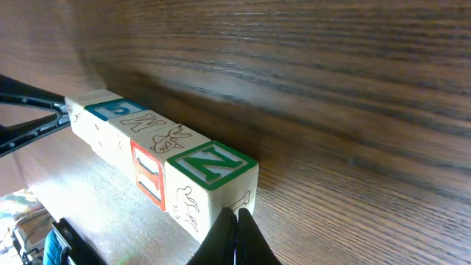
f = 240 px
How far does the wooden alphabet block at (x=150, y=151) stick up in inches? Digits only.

1.4

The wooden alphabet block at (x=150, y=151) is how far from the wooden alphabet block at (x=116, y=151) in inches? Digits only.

1.5

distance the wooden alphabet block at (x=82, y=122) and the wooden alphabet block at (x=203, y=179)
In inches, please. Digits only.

4.6

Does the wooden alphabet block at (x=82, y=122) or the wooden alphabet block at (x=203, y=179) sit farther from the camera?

wooden alphabet block at (x=82, y=122)

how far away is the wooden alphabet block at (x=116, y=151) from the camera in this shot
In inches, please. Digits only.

5.4

